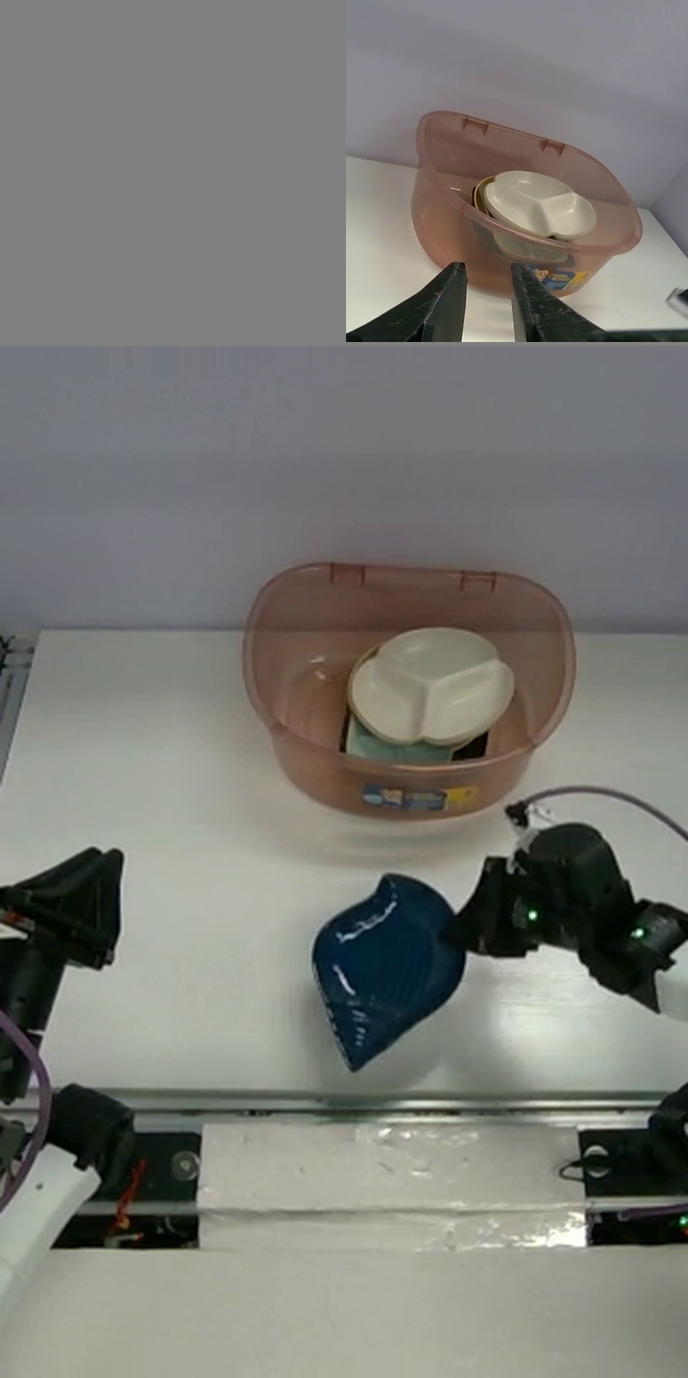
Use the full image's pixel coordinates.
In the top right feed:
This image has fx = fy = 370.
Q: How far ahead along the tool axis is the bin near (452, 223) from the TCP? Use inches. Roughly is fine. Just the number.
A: 10
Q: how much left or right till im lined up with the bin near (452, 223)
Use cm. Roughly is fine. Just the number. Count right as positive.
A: -6
